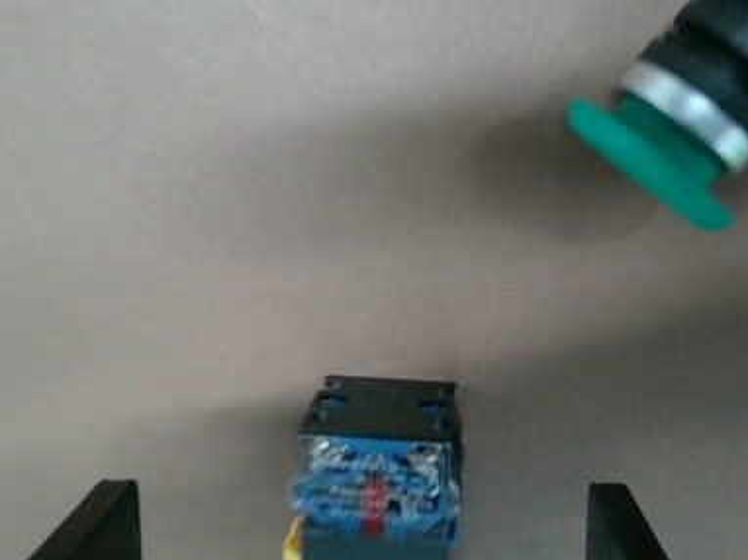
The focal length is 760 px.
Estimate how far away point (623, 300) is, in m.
0.175
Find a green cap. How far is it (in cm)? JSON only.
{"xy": [635, 136], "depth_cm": 13.8}
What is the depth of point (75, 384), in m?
0.192
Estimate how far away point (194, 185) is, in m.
0.177
